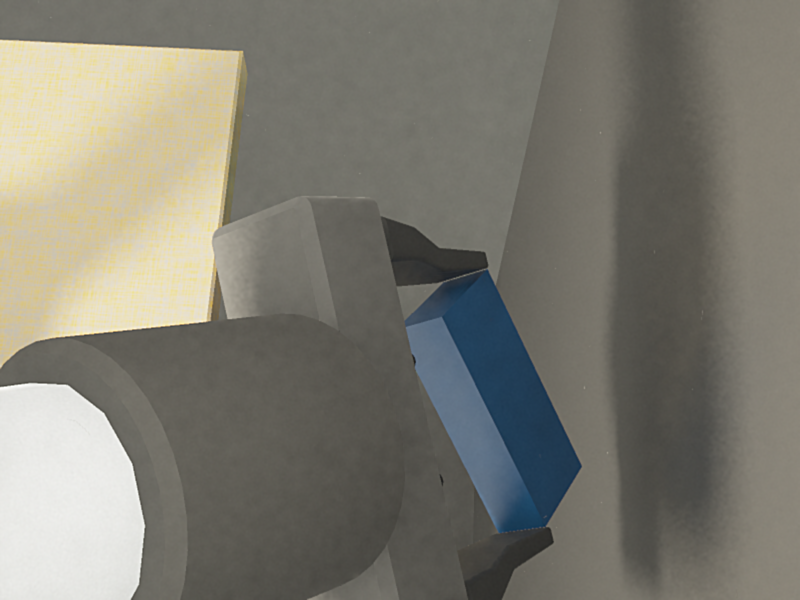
The block @ [492, 402] lies at roughly 355 millimetres from the camera.
Point [361, 207] lies at roughly 309 millimetres from the camera.
Point [722, 412] lies at roughly 292 millimetres from the camera.
Point [301, 570] lies at roughly 250 millimetres from the camera.
Point [509, 450] lies at roughly 357 millimetres from the camera.
Point [251, 579] lies at roughly 235 millimetres from the camera.
Straight-line distance, point [251, 579] to point [301, 570]: 18 millimetres.
The camera sees point [177, 553] at a depth of 216 millimetres.
